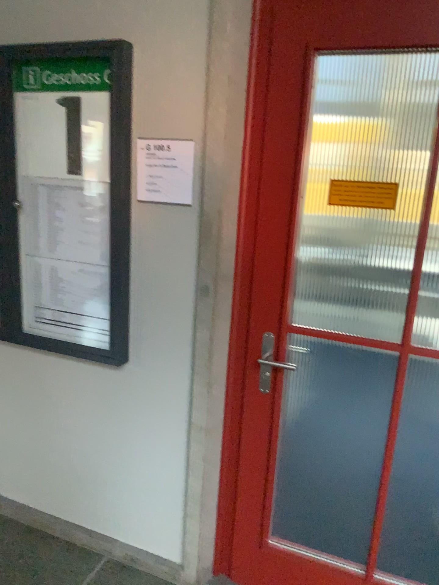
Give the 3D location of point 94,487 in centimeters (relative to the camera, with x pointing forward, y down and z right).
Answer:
(206, 85, -53)

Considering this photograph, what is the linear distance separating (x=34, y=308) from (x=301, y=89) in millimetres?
1320

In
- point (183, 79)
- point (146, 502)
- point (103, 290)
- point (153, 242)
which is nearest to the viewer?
point (183, 79)

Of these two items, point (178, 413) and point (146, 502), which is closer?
point (178, 413)

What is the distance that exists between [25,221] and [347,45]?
1.32 metres

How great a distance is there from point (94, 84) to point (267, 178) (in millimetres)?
690

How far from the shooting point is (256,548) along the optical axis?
1.88 meters

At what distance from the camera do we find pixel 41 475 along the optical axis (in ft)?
7.11

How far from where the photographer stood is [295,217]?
157 centimetres

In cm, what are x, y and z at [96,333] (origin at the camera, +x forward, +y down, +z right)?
(189, 19, -48)

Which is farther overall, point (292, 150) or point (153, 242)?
point (153, 242)

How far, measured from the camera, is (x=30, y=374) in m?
2.08

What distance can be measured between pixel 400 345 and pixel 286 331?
373 millimetres

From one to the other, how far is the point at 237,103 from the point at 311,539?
5.17 feet

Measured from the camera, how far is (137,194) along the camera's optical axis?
5.58 ft

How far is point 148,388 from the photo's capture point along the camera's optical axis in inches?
73.1

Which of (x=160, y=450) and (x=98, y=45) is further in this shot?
(x=160, y=450)

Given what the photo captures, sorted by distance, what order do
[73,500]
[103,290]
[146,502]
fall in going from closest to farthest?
[103,290], [146,502], [73,500]

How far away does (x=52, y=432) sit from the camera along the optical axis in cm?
209

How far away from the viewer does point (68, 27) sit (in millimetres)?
1687

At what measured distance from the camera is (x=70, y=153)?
5.81 feet

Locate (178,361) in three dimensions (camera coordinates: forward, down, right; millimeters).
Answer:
(1788, 277, -148)

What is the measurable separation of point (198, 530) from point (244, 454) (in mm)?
384
